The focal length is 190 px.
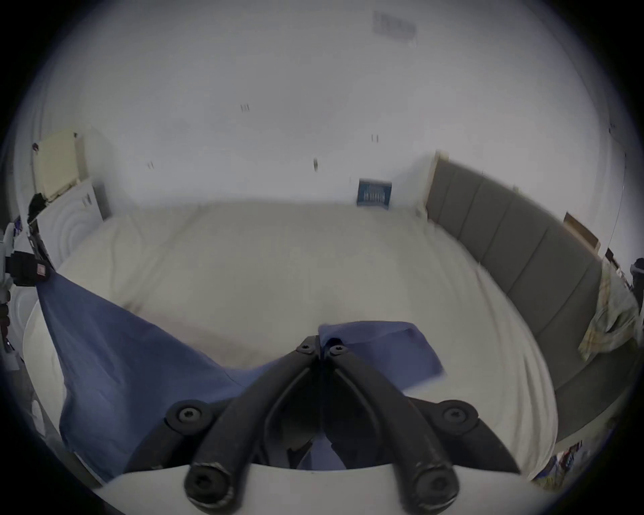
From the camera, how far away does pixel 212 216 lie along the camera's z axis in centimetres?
72.7

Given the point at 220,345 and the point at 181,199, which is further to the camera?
the point at 181,199

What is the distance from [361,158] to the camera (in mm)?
832

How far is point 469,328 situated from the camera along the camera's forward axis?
1.096 feet

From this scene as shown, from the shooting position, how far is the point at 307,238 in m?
0.616

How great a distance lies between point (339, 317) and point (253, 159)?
2.699 feet

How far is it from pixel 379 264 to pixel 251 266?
1.149 feet

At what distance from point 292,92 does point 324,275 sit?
804 millimetres

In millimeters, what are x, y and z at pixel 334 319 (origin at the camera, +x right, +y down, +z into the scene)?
(25, 125, 373)

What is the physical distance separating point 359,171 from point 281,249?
1.942ft

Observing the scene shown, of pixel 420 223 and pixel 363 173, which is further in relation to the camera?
pixel 363 173

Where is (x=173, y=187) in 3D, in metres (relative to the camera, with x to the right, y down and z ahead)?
(-0.850, -0.402, 0.830)

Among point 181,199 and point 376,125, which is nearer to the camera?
point 376,125

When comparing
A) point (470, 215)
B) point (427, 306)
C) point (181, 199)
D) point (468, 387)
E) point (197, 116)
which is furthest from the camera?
point (181, 199)

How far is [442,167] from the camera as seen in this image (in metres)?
0.700

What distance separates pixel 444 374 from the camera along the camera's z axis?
266 mm

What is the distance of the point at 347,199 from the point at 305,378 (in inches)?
37.63

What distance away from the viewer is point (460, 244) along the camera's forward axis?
59.6 centimetres

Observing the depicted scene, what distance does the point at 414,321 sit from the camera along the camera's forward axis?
36.6cm

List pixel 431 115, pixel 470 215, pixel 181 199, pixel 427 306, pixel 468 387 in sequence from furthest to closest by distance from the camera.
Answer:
pixel 181 199, pixel 431 115, pixel 470 215, pixel 427 306, pixel 468 387

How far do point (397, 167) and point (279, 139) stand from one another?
59.9cm

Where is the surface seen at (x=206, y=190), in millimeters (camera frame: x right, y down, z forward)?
(-621, -363, 866)

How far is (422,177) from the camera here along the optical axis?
87.6 cm
